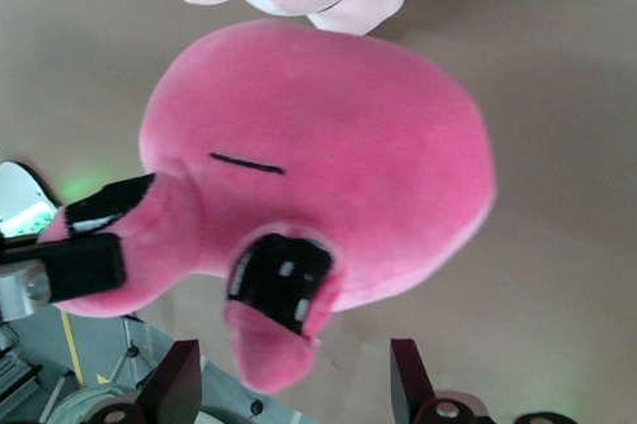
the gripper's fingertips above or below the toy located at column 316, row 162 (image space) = Below.
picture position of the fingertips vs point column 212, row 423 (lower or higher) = Higher.
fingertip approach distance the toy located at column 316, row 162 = 2.4in.
